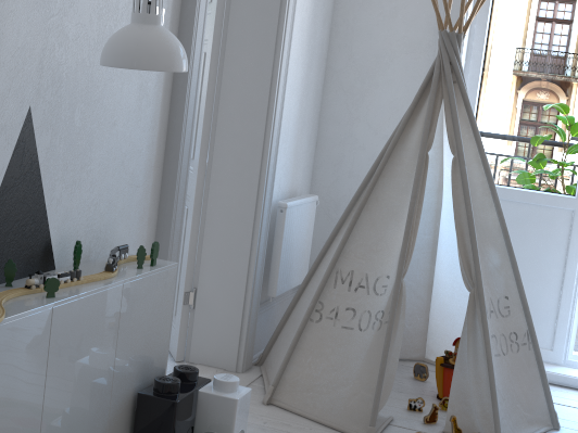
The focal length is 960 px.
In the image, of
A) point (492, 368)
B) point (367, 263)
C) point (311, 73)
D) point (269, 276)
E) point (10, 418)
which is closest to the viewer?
point (10, 418)

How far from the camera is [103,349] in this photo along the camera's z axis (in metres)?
2.38

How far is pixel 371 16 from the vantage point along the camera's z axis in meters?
4.39

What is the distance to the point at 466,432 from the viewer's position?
348 centimetres

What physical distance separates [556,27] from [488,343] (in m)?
1.65

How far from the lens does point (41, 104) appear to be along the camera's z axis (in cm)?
226

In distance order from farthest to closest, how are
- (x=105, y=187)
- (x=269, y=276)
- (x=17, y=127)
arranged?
(x=269, y=276), (x=105, y=187), (x=17, y=127)

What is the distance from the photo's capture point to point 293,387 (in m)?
3.53

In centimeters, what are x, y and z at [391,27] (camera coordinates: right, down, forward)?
(47, -86, 436)

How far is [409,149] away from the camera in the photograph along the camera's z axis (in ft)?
12.0

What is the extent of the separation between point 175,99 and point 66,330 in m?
0.97

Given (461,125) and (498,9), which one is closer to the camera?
(461,125)

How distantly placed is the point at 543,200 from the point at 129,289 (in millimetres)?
2456

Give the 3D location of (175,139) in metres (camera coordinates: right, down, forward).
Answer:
(-0.35, -0.24, 2.93)

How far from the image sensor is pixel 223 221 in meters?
3.82

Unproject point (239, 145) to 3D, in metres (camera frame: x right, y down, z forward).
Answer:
(-0.19, -0.28, 3.77)

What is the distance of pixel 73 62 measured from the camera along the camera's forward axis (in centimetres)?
236

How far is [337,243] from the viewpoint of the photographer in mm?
3849

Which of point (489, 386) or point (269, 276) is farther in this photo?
point (269, 276)

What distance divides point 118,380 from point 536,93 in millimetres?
2597

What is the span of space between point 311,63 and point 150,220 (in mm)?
1575

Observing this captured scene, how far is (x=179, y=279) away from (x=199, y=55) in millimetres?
1283
